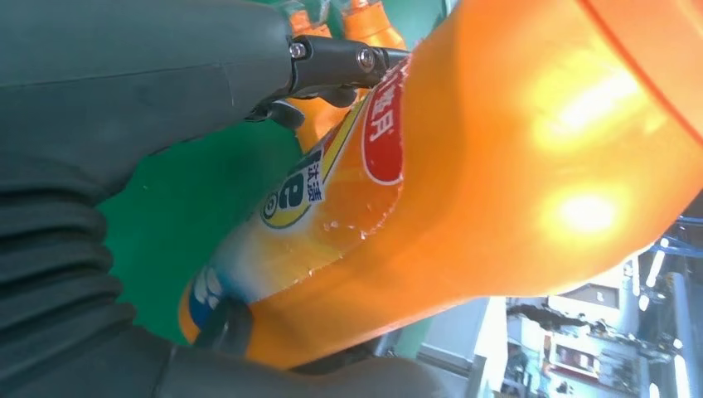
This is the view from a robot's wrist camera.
How far away from the viewer does point column 249, row 172 sit?
(1) 34.6 cm
(2) 20.8 cm
(3) 12.5 cm
(4) 57.7 cm
(1)
